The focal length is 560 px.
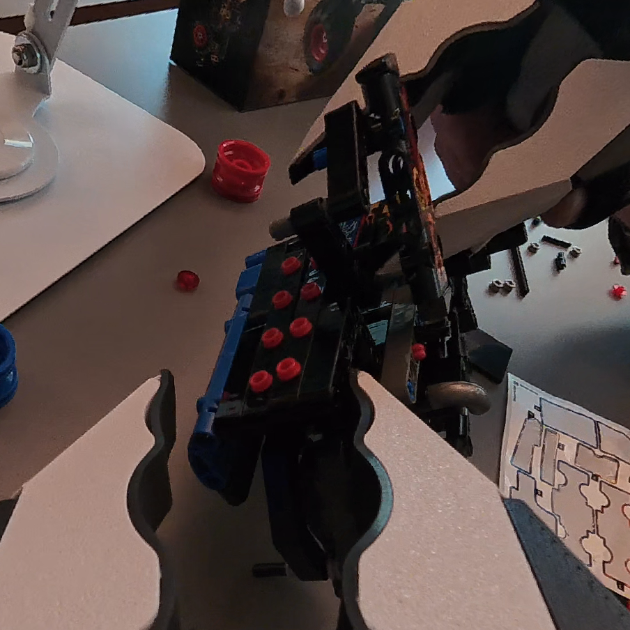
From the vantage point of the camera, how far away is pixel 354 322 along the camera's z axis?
15.1 cm

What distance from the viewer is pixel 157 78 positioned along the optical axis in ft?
1.356

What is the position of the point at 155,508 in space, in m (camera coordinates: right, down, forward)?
(-0.030, 0.037, 0.098)

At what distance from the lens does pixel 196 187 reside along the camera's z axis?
342mm

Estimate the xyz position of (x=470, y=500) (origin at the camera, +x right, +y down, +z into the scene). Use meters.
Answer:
(0.025, 0.031, 0.091)

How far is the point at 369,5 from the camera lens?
0.459 m

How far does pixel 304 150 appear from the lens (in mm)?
200

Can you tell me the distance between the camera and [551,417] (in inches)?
12.25

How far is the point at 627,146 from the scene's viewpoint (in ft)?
0.652

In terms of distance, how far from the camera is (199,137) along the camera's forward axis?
38.0cm

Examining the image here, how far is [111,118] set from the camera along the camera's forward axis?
0.352 meters
